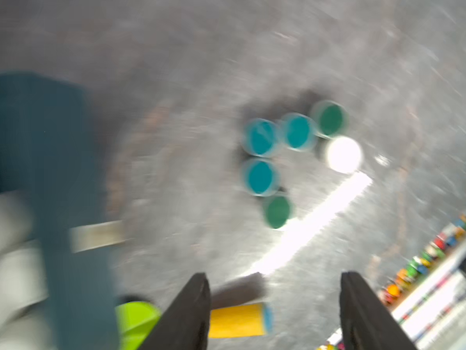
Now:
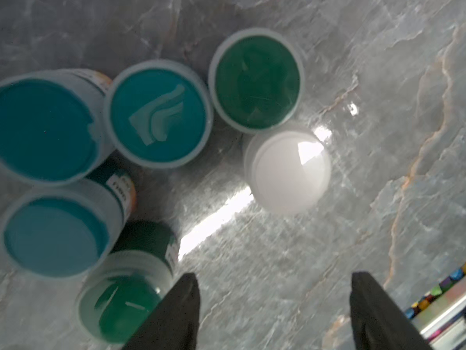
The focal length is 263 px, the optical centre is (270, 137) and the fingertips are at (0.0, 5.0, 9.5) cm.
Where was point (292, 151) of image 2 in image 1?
[343, 145]
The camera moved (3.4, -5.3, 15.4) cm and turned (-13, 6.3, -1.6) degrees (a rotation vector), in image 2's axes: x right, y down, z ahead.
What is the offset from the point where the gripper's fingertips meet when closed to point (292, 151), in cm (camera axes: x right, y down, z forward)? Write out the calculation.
Match in image 1: (343, 145)
Lens distortion: small
Without the rotation = (343, 145) rotated by (13, -6.3, 1.6) degrees = (314, 87)
Parallax in y = 87 - 151 = -64 px
Pixels from centre = 87 - 137 = -50 px
Depth = (focal length * move down - pixels from centre * move ahead) / parallax = (263 * (-5.3) - (-50) * 15.4) / (-64) = (-1393.9 - (-770)) / (-64) = -623.9 / (-64) = 9.7 cm
Right of the camera = (x - centre x) * depth / focal length = (292 - 270) * 9.7 / 263 = 0.8 cm
Down from the camera = (y - centre y) * depth / focal length = (151 - 137) * 9.7 / 263 = 0.5 cm
Offset = (right, down, depth) - fingertips = (0.8, 0.5, 9.7) - (0.0, 5.0, 9.5) = (0.8, -4.5, 0.2) cm
Between the fingers? no
